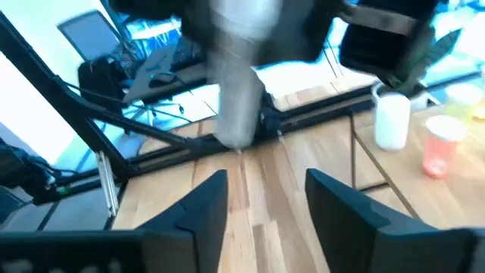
Q: Estimate the left/right move needed to align the gripper with the pink bottle. Answer in mm.
A: right 170 millimeters
Q: Moving forward 200 millimeters along where it's aimed, does the hand stay short of the pink bottle? Return a boolean.
A: false
